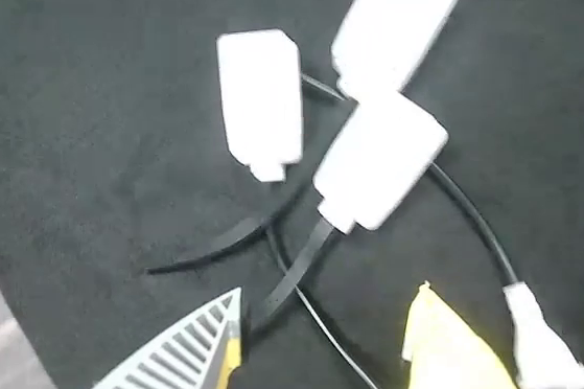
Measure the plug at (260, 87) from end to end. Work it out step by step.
Real span ≈ 6.4 cm
Edge pixels: (256, 30), (268, 181)
Span in the image = √((268 − 256)² + (181 − 30)²) = 151 px
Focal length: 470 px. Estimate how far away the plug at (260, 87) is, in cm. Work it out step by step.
Distance from the camera = focal length × real span / span in the image = 470 × 6.4 / 151 = 19.9 cm
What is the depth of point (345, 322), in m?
0.21
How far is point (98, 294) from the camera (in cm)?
22.6
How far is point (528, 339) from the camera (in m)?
0.19
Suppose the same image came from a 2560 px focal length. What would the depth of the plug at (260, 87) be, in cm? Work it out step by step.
Distance from the camera = focal length × real span / span in the image = 2560 × 6.4 / 151 = 108.5 cm
